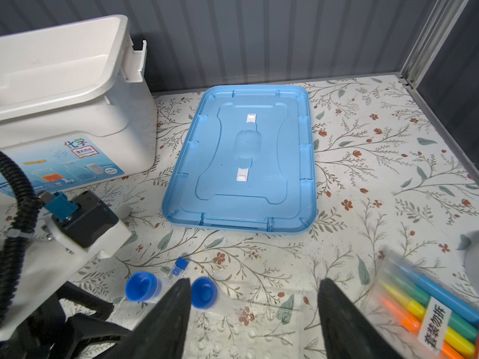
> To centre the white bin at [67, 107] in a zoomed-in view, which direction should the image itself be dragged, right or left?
right
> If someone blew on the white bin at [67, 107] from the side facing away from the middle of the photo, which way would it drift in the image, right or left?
right
